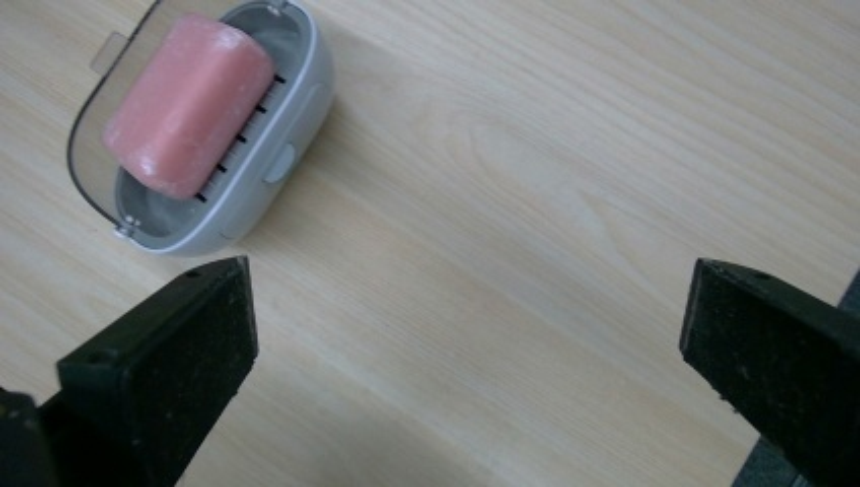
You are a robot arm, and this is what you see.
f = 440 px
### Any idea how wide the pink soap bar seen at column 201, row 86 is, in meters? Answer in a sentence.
To fit around the pink soap bar seen at column 201, row 86, the fingers should spread 0.047m.

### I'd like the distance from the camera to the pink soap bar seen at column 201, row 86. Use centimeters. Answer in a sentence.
The pink soap bar seen at column 201, row 86 has a depth from the camera of 18.4cm.

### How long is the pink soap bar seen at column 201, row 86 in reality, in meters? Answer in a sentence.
The overall length of the pink soap bar seen at column 201, row 86 works out to 0.076m.

